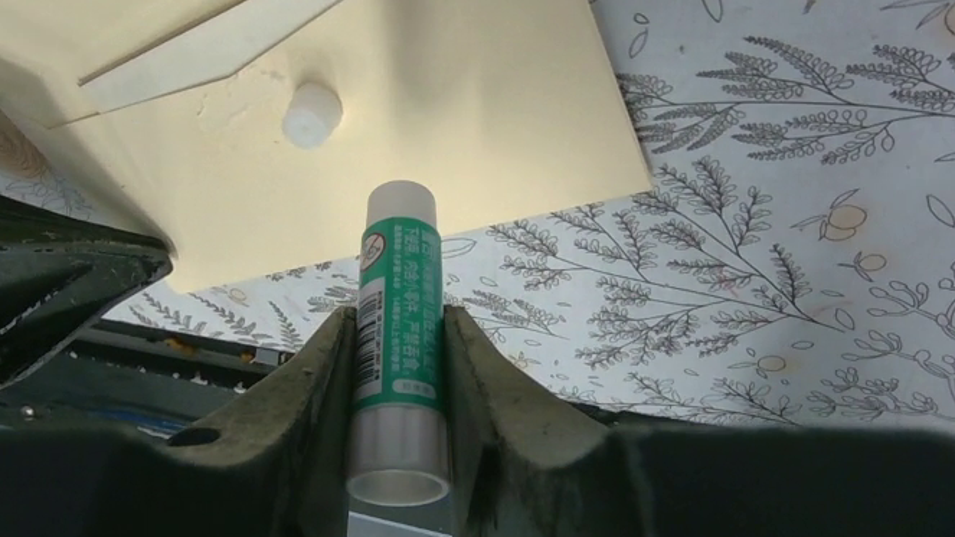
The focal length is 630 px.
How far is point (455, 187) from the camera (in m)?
0.21
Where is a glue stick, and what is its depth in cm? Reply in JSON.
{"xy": [398, 280], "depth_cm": 13.3}
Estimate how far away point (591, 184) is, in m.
0.20
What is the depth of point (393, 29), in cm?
17.8
